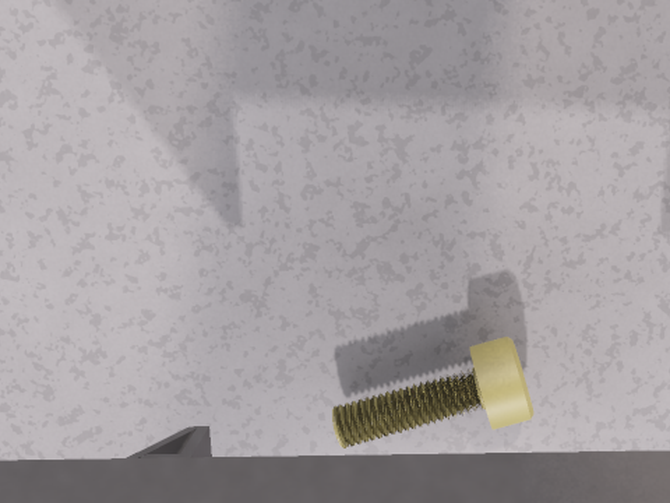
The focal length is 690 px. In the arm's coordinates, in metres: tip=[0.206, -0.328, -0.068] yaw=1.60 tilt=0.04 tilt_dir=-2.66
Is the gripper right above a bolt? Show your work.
Bolt: at (443, 398)
Where the gripper would land: (455, 384)
Gap right in the image ≈ -0.002 m
Gap up in the image ≈ -0.003 m
Image right, in the arm's axes = (cos(yaw), sin(yaw)) = (cos(1.60), sin(1.60)) = (-0.029, 1.000)
Image up, in the arm's axes = (-sin(yaw), cos(yaw)) = (-1.000, -0.029)
Move = gap right · image right + gap up · image up = -0.002 · (-0.029, 1.000) + (-0.003) · (-1.000, -0.029) = (0.003, -0.002) m
Goal = tip + move = (0.206, -0.328) + (0.003, -0.002) = (0.209, -0.330) m
Distance to move = √(0.003² + (-0.002)²) = 0.004 m
Lined up (within 0.02 m)? 0.004 < 0.02, so yes
